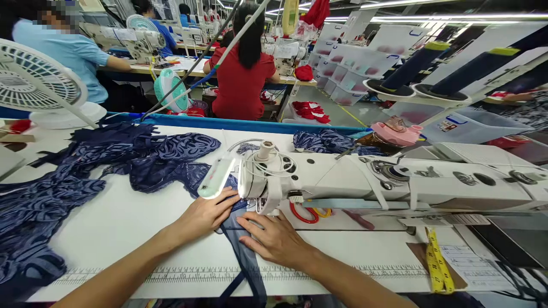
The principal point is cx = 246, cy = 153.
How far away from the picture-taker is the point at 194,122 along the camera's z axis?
2.027 feet

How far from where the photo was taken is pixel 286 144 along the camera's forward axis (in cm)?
52.8

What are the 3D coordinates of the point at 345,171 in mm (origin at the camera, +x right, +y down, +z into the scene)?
(133, 32, 181)

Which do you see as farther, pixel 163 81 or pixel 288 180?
pixel 163 81

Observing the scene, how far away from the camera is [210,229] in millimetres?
271

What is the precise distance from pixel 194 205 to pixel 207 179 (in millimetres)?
183

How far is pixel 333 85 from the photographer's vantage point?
9.192ft

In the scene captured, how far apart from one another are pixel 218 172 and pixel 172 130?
1.404 ft

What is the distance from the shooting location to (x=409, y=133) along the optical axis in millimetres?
386

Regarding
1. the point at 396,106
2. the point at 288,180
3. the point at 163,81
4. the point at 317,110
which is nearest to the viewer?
the point at 288,180

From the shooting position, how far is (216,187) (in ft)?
0.519

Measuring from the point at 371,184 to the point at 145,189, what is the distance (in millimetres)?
425

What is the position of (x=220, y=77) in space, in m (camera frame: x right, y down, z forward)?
(-0.158, -0.615, 0.821)

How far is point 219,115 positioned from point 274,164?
93.7cm

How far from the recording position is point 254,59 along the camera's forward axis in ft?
2.483

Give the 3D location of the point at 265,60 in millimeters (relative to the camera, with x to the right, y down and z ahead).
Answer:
(108, -711, 777)

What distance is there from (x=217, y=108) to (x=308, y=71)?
0.829 m

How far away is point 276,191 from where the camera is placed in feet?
0.411

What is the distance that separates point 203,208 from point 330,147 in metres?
0.369

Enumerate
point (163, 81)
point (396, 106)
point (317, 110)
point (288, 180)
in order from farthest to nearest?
point (396, 106) > point (317, 110) > point (163, 81) > point (288, 180)

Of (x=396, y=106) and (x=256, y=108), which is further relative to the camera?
(x=396, y=106)

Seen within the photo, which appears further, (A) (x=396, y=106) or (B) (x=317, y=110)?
(A) (x=396, y=106)

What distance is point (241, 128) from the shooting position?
0.627 m
